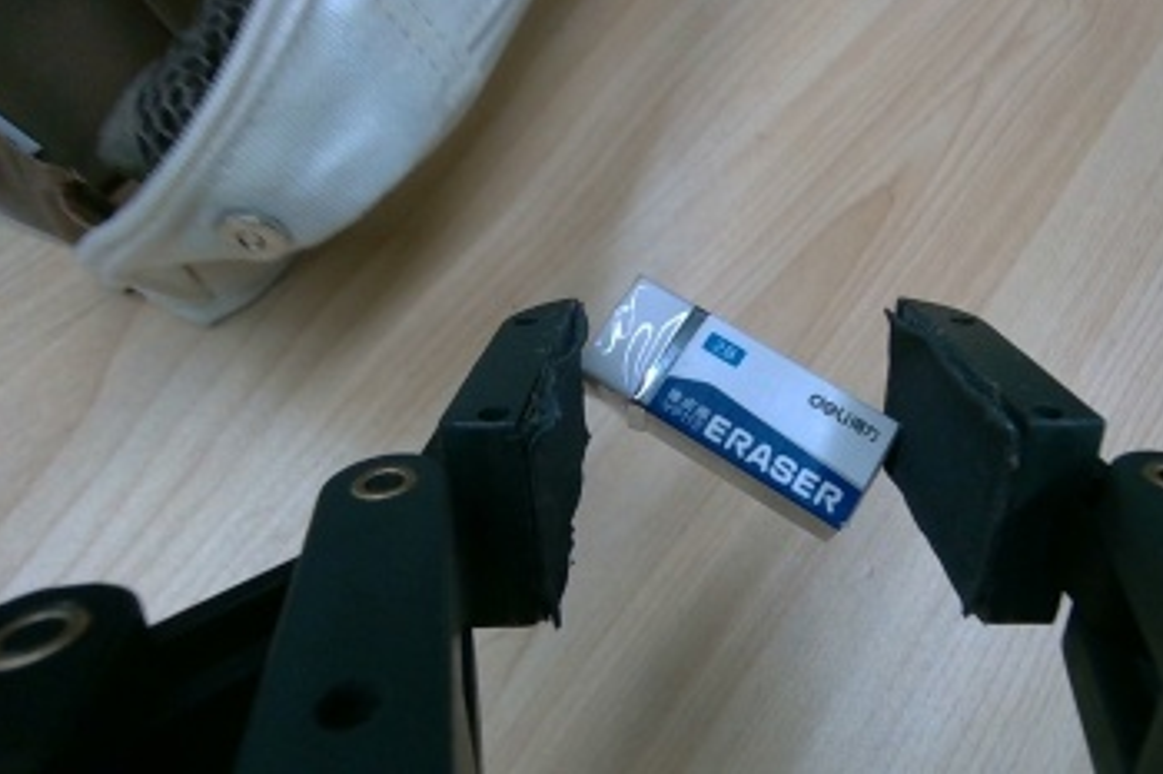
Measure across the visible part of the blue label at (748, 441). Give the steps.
True size ~ 2.6 cm
Edges: (663, 387), (851, 507)
Apparent size = sqrt((851 - 663)**2 + (507 - 387)**2) = 223 px
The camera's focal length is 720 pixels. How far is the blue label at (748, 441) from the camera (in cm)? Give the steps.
Distance from the camera = focal length * true size / apparent size = 720 * 2.6 / 223 = 8.4 cm
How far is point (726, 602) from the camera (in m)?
0.151
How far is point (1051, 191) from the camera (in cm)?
20.0
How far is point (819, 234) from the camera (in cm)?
19.1
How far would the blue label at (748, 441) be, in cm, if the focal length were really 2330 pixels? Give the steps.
Distance from the camera = focal length * true size / apparent size = 2330 * 2.6 / 223 = 27.2 cm
